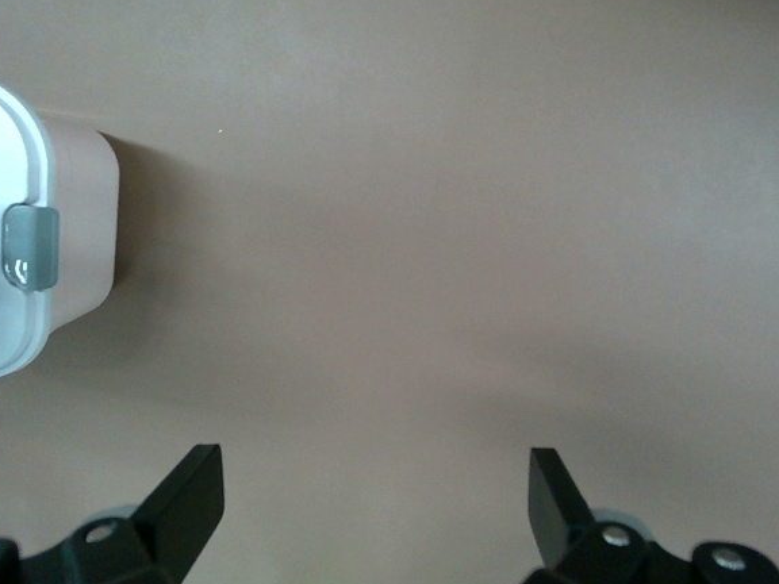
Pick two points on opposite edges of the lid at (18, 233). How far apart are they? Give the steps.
Actual size ≈ 21.1 cm
Endpoints: (18, 99), (18, 368)
Size in the image = 368 - 99 = 269 px
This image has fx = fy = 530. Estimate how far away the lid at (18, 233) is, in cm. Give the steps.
Distance = focal length * actual size / size in the image = 530 * 21.1 / 269 = 41.6 cm
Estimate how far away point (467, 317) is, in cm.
54.3
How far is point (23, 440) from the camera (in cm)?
59.3
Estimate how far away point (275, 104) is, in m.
0.513
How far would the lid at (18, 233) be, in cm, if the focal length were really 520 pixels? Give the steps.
Distance = focal length * actual size / size in the image = 520 * 21.1 / 269 = 40.8 cm
